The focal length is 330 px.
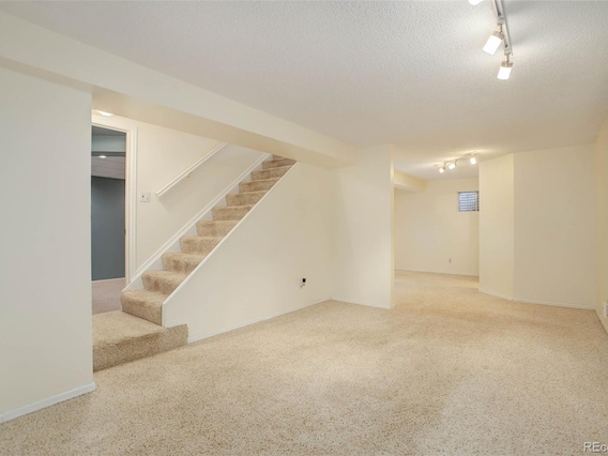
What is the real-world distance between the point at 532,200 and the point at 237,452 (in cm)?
491

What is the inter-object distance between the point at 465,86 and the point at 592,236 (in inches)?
128

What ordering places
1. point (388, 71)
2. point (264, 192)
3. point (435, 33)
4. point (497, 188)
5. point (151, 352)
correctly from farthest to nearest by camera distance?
point (497, 188) > point (264, 192) > point (151, 352) > point (388, 71) > point (435, 33)

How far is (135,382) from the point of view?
7.59 feet

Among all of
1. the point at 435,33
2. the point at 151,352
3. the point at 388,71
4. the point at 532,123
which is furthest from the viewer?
the point at 532,123

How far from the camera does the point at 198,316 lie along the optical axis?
321 centimetres

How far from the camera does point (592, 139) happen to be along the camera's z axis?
403 centimetres

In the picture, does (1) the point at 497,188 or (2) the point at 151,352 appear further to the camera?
(1) the point at 497,188

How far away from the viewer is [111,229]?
23.1ft

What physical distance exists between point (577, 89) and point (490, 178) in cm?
280

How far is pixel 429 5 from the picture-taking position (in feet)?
5.40

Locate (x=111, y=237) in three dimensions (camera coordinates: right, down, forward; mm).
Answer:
(-3990, 189, 7012)

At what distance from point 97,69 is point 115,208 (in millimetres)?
5572

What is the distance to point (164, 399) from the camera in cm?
209

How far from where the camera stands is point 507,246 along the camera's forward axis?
4.92 metres

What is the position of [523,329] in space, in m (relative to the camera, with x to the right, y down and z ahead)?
(2.32, 1.07, 3.46)

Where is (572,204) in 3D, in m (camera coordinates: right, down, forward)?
(3.58, -0.31, 4.37)

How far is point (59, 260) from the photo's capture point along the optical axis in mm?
2058

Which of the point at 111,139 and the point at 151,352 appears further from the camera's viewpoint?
the point at 111,139

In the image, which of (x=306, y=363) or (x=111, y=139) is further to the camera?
(x=111, y=139)

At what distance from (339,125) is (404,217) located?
537 cm

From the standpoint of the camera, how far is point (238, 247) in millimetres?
3609

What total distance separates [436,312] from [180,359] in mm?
3061
